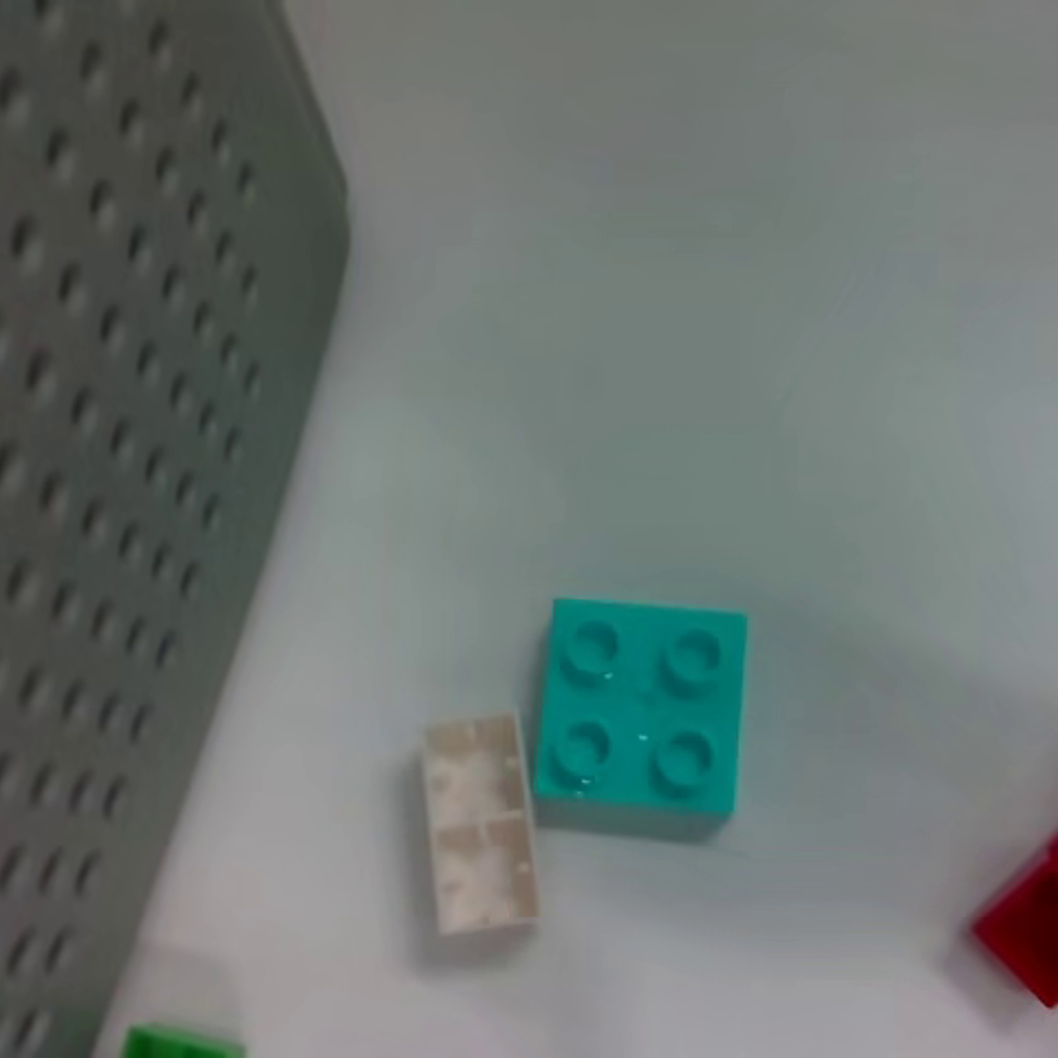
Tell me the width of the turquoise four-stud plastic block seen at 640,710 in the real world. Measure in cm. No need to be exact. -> I'd say 3 cm.
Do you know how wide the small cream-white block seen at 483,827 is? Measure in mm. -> That'd be about 16 mm.
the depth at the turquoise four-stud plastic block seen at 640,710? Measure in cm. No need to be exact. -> Roughly 21 cm.
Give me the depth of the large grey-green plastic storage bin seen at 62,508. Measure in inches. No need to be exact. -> It's 6 in away.
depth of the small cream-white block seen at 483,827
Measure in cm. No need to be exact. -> Somewhere near 20 cm.
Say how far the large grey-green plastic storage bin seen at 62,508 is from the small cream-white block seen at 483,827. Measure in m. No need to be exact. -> My estimate is 0.08 m.
